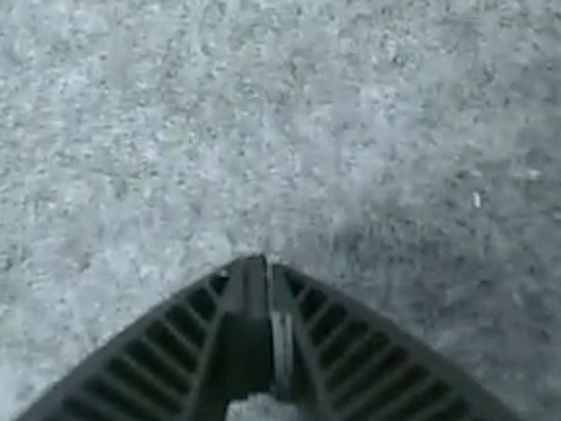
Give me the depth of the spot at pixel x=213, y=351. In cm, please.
About 11.0 centimetres from the camera.
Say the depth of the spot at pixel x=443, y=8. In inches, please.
7.4 inches from the camera.
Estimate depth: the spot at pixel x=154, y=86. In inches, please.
It's 7.4 inches away.
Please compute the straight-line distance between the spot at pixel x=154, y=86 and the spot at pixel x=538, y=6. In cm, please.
About 8.5 centimetres apart.
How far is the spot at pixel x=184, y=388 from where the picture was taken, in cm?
Looks like 10.6 centimetres.
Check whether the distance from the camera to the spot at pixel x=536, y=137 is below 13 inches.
yes
